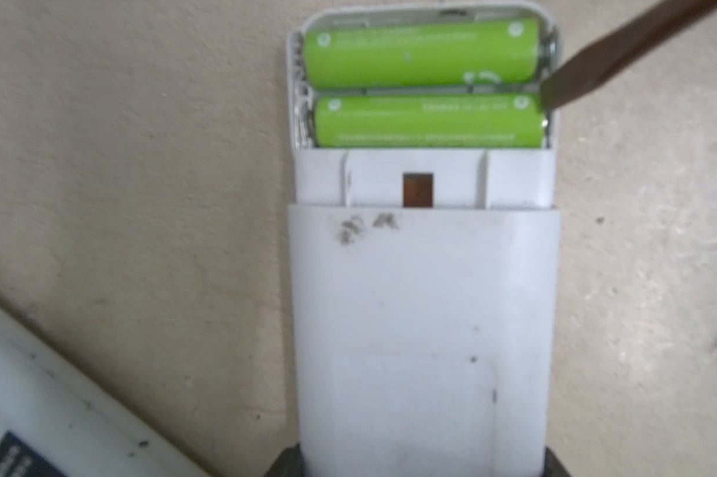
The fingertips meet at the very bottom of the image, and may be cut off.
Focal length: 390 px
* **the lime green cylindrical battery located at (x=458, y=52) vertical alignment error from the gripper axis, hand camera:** Up 0.09 meters
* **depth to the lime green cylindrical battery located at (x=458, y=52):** 0.07 meters
